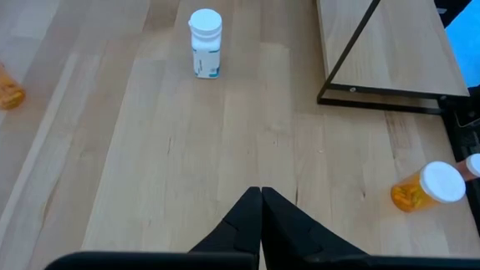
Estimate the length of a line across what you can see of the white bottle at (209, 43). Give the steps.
Physical size ≈ 3.8 cm
Edges: (191, 43), (221, 43)
Size in the image = 221 − 191 = 30 px
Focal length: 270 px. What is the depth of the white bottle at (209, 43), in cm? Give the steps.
Distance = focal length × physical size ÷ size in the image = 270 × 3.8 ÷ 30 = 34.2 cm
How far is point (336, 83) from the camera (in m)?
0.36
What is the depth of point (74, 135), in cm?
34.5
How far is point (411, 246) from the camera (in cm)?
32.3
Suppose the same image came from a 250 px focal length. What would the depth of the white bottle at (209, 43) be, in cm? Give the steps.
Distance = focal length × physical size ÷ size in the image = 250 × 3.8 ÷ 30 = 31.7 cm
